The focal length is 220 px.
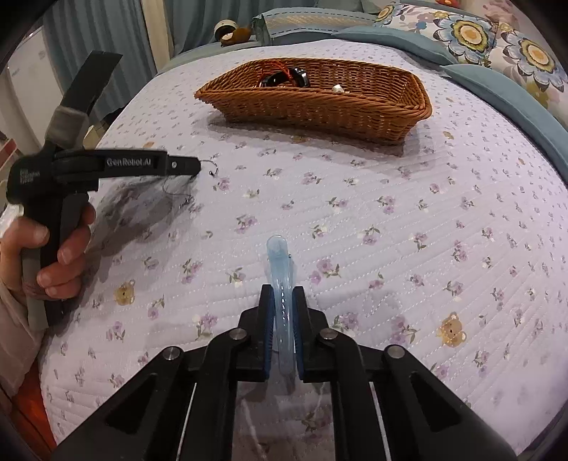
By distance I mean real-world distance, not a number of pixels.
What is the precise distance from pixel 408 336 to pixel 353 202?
0.357 ft

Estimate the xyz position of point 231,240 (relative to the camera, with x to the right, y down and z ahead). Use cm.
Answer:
(-3.7, 0.3, 15.4)

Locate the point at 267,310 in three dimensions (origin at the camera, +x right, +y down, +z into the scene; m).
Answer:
(-0.007, 0.034, 0.097)

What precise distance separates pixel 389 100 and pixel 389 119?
0.154 m

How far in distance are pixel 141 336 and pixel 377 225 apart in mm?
185

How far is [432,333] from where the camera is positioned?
9.9cm

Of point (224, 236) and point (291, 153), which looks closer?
point (224, 236)

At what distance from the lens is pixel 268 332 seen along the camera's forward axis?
0.084 m

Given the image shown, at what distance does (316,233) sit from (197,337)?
0.341 ft

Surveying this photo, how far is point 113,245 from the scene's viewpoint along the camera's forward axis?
0.156 meters

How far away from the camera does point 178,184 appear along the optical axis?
0.194 meters

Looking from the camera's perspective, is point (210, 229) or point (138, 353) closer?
point (138, 353)

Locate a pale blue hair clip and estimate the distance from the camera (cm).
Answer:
(279,259), 14.1 cm

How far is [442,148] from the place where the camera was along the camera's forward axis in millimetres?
205

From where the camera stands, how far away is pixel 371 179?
18.0 centimetres

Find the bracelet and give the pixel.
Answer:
(211,169)

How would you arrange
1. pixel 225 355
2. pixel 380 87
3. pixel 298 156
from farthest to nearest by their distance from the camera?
pixel 380 87 > pixel 298 156 > pixel 225 355

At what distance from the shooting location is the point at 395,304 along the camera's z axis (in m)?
0.115

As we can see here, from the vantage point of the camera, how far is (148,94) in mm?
463
